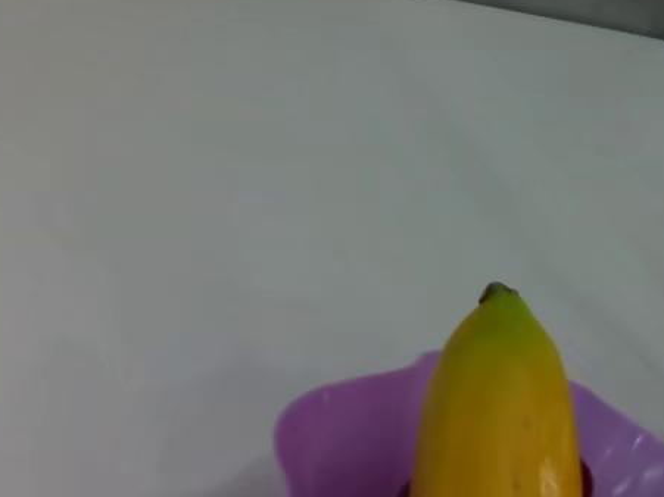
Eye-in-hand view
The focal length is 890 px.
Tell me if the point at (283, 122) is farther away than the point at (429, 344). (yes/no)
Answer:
yes
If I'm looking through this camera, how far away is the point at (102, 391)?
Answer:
27.8 cm
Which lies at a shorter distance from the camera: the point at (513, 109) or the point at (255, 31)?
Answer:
the point at (255, 31)
